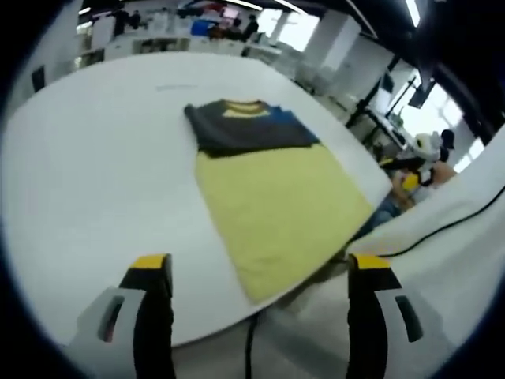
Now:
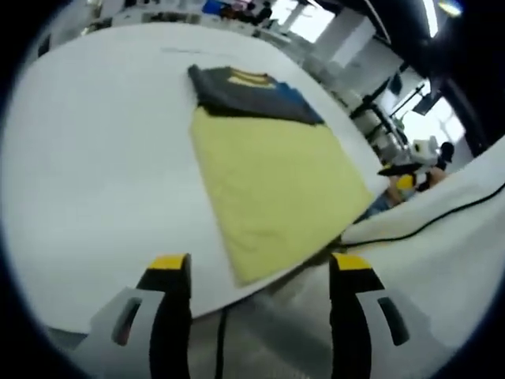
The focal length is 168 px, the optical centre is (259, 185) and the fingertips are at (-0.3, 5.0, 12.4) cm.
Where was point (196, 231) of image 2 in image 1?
[212, 264]
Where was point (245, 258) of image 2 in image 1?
[255, 282]
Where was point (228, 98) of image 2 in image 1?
[226, 137]
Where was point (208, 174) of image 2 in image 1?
[216, 215]
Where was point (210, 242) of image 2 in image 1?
[223, 271]
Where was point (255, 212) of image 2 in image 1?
[260, 242]
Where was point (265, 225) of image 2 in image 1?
[270, 252]
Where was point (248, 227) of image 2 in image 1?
[255, 256]
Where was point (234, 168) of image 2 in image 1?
[239, 206]
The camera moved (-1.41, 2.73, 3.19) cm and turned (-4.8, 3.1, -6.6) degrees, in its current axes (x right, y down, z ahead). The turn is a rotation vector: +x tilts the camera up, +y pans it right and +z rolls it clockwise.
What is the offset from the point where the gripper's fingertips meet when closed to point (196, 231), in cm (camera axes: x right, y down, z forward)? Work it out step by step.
Same point in image 1: (212, 264)
Lens distortion: too large to triangulate
Depth by eye: about 15.1 cm
Right of the camera: about -6.0 cm
Down from the camera: about 4.5 cm
From the fingertips = (right, down, depth) - fingertips = (-6.0, 4.5, 15.1) - (-0.3, 5.0, 12.4) = (-5.7, -0.5, 2.7) cm
Is that point where the fingertips would close? no
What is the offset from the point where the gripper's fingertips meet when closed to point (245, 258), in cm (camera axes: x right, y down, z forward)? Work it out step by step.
Same point in image 1: (255, 282)
Lens distortion: too large to triangulate
Depth by eye: about 16.0 cm
Right of the camera: about -1.4 cm
Down from the camera: about 7.5 cm
From the fingertips = (right, down, depth) - fingertips = (-1.4, 7.5, 16.0) - (-0.3, 5.0, 12.4) = (-1.1, 2.5, 3.6) cm
Is that point where the fingertips would close? no
